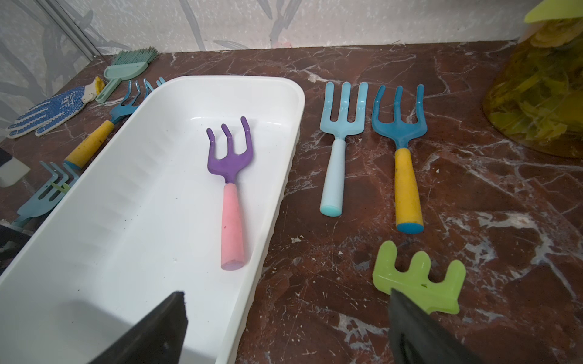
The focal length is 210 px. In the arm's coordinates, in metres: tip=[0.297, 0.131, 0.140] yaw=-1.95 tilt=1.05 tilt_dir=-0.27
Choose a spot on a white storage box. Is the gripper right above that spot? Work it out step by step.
White storage box: at (133, 220)
Where the gripper would land: (308, 314)
Offset right in the picture ≈ -0.243 m
Offset up in the picture ≈ 0.104 m
Picture right, in the arm's axes = (cos(yaw), sin(yaw)) = (cos(-1.95), sin(-1.95)) = (-0.370, -0.929)
Picture up, in the arm's axes = (-sin(yaw), cos(yaw)) = (0.929, -0.370)
Move = offset right × picture right + offset up × picture up = -0.243 × (-0.370, -0.929) + 0.104 × (0.929, -0.370) = (0.187, 0.187) m
Goal = tip + move = (0.297, 0.131) + (0.187, 0.187) = (0.484, 0.318) m
Distance to move = √(0.187² + 0.187²) = 0.264 m
Lined up (within 0.02 m)? 0.264 ≥ 0.02, so no
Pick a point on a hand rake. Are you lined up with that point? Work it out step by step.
Hand rake: at (230, 176)
Where the gripper would land: (308, 314)
Offset right in the picture ≈ -0.100 m
Offset up in the picture ≈ 0.155 m
Picture right, in the arm's axes = (cos(yaw), sin(yaw)) = (cos(-1.95), sin(-1.95)) = (-0.370, -0.929)
Picture up, in the arm's axes = (-sin(yaw), cos(yaw)) = (0.929, -0.370)
Move = offset right × picture right + offset up × picture up = -0.100 × (-0.370, -0.929) + 0.155 × (0.929, -0.370) = (0.181, 0.036) m
Goal = tip + move = (0.297, 0.131) + (0.181, 0.036) = (0.478, 0.167) m
Distance to move = √(0.181² + 0.036²) = 0.185 m
Lined up (within 0.02 m)? 0.185 ≥ 0.02, so no
